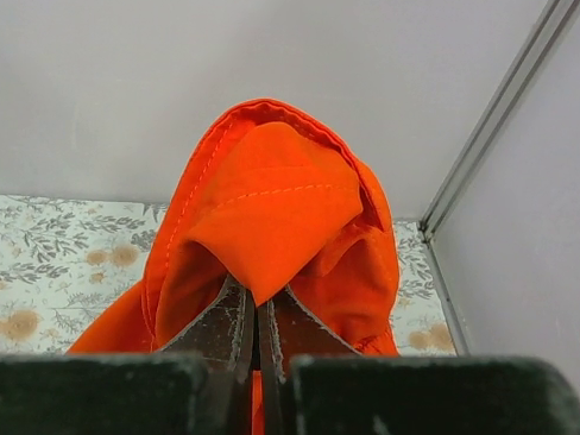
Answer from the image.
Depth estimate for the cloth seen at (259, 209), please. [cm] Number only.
11.7
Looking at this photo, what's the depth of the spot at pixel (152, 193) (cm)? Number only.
78.5
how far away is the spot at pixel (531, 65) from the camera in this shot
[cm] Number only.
63.1
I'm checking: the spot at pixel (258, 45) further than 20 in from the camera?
yep
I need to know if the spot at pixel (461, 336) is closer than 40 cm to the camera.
nope
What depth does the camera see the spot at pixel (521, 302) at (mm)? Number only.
651
